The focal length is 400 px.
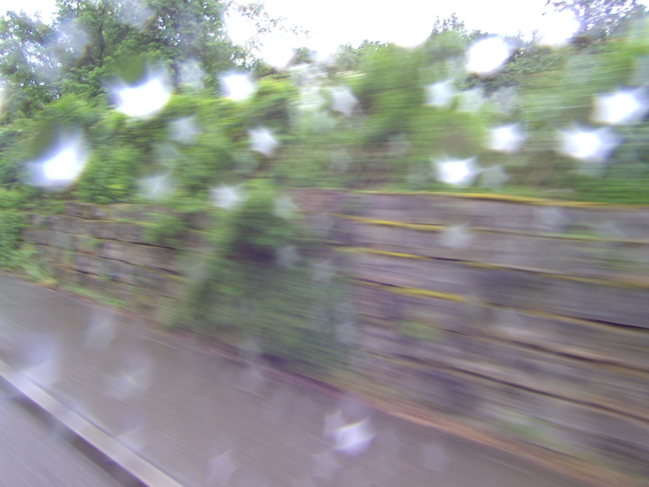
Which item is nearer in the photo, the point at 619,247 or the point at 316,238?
the point at 619,247

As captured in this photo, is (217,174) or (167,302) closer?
(167,302)

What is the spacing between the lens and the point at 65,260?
8546 millimetres

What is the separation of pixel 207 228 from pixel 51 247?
5234 millimetres

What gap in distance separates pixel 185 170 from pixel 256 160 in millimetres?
1536

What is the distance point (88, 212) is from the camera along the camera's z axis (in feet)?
29.2

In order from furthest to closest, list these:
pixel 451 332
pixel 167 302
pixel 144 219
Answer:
pixel 144 219 → pixel 167 302 → pixel 451 332

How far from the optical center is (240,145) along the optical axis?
279 inches

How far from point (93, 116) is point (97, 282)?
501cm

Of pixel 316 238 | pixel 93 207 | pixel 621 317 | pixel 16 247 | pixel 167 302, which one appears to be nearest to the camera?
pixel 621 317

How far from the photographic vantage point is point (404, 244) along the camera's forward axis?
14.8 ft

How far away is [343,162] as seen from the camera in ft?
19.1

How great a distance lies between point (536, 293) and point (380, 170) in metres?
2.62

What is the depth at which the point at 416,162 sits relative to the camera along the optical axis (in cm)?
508

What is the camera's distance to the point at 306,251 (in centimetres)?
493

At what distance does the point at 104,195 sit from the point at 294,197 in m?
5.78

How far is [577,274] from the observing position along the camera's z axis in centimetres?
355

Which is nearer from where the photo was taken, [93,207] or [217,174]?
[217,174]

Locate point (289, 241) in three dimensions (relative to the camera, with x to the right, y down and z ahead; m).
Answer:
(-0.44, -0.02, 5.01)

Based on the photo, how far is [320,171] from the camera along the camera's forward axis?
597 cm

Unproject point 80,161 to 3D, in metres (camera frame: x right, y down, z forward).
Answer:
(-6.16, -1.99, 10.40)

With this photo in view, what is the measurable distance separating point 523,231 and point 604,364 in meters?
1.33

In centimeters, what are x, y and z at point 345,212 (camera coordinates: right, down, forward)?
(27, -38, 507)
